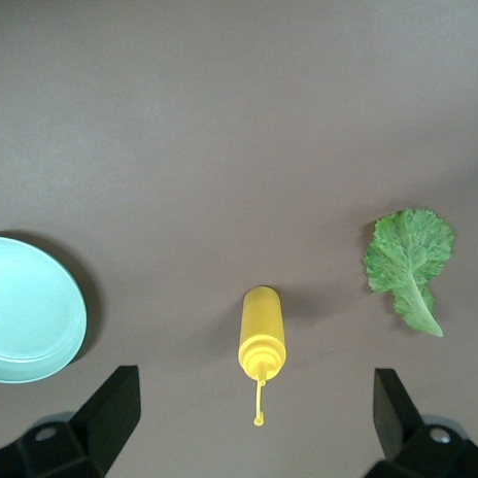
Q1. Is the green lettuce leaf in the direction the gripper goes when it moves right in the camera image?
A1. yes

Q2. As the camera sees it, are both 'the gripper isn't right of the green lettuce leaf' and 'the green lettuce leaf isn't left of the gripper' true?
A2. yes

